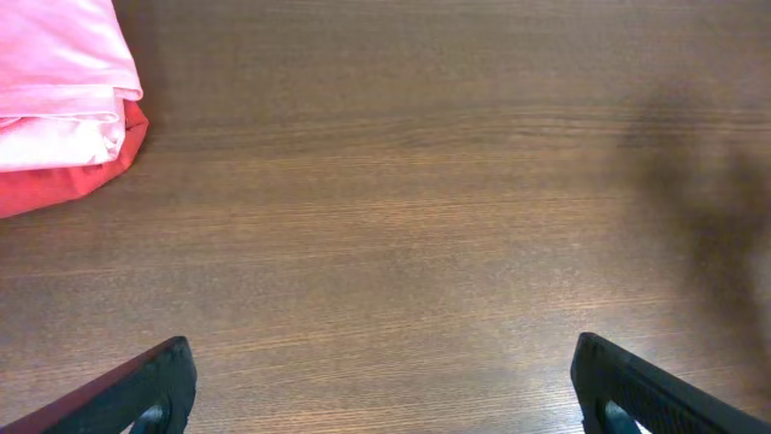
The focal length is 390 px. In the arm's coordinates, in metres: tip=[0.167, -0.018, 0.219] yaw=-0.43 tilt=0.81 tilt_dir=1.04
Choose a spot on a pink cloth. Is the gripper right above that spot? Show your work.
Pink cloth: pixel (68, 71)
Going straight down, the gripper lands at: (356, 358)
Gap right in the picture ≈ -0.241 m
Gap up in the picture ≈ 0.215 m
Picture right, in the arm's axes = (cos(yaw), sin(yaw)) = (cos(-0.43), sin(-0.43)) = (0.909, -0.417)
Picture up, in the arm's axes = (-sin(yaw), cos(yaw)) = (0.417, 0.909)
Move = gap right × picture right + gap up × picture up = -0.241 × (0.909, -0.417) + 0.215 × (0.417, 0.909) = (-0.129, 0.296) m
Goal = tip + move = (0.167, -0.018) + (-0.129, 0.296) = (0.038, 0.278) m
Distance to move = √((-0.129)² + 0.296²) = 0.323 m
Lined up (within 0.02 m)? 0.323 ≥ 0.02, so no
